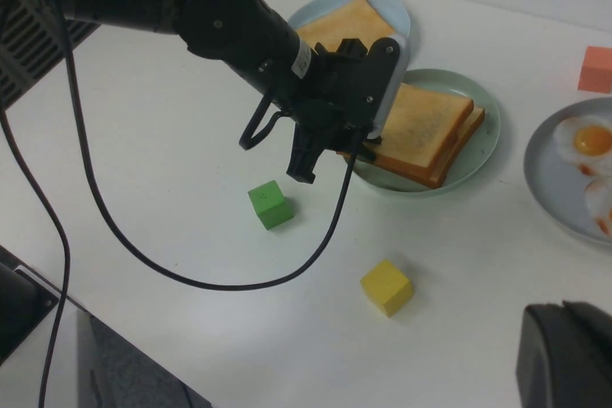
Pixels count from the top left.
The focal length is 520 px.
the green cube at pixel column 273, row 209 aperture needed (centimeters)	4
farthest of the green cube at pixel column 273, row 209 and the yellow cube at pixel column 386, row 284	green cube
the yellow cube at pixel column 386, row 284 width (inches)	2
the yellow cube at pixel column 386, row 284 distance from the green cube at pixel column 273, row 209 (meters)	0.16
